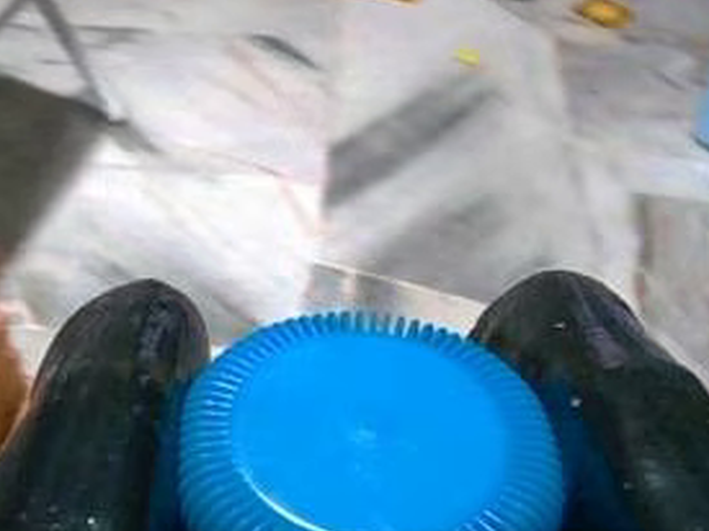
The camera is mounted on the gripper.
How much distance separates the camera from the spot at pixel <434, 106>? 139 cm.
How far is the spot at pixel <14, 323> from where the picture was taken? 102 cm.
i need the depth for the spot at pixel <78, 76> 133 cm.
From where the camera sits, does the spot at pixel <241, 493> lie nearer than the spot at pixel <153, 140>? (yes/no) Yes.
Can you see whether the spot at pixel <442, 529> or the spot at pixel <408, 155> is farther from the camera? The spot at pixel <408, 155>.
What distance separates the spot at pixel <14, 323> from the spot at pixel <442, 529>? 102 cm.
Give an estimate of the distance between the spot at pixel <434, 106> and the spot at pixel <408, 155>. 12 cm.
